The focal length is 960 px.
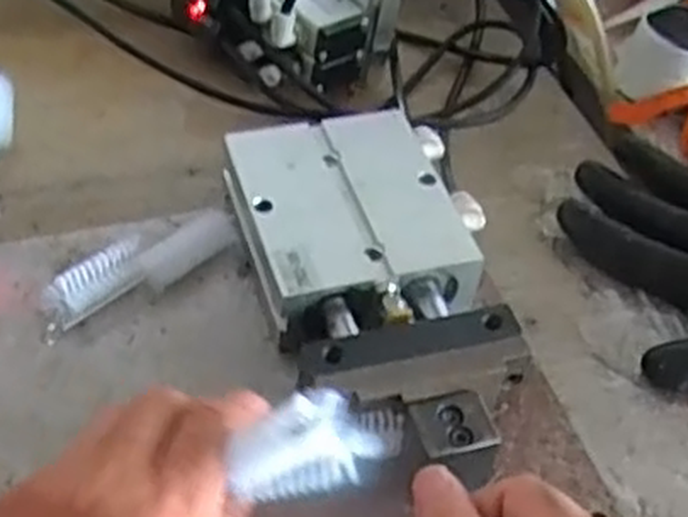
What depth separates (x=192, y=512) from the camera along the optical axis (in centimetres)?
30.6

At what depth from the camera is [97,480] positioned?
305mm

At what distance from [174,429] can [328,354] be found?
0.285 feet

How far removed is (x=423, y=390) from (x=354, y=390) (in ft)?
0.09

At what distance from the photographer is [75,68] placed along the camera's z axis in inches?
23.15

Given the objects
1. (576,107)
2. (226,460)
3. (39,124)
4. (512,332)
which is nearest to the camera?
(226,460)

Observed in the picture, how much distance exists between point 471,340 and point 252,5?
25.2 cm

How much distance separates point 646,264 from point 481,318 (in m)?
0.13

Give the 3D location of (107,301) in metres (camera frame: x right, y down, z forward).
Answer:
(-0.110, 0.020, 0.445)

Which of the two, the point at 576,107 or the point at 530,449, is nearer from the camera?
the point at 530,449

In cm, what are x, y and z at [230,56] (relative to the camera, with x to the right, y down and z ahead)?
(-6.8, -12.1, 57.8)

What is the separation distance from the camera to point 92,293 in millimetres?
441

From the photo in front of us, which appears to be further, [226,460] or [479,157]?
[479,157]

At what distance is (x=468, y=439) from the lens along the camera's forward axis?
0.37 meters

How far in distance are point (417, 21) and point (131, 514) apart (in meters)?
0.46

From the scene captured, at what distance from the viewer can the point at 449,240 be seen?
445mm

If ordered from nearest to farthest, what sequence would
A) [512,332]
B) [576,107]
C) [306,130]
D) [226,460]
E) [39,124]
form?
[226,460] < [512,332] < [306,130] < [39,124] < [576,107]

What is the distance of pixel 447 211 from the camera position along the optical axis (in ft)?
1.50

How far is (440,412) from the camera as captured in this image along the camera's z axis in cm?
38.0

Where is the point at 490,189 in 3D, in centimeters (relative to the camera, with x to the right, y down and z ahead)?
(8.3, -3.9, 55.0)

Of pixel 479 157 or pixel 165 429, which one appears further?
pixel 479 157

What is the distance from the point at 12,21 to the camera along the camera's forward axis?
0.63 meters

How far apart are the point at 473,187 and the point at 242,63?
0.519 feet
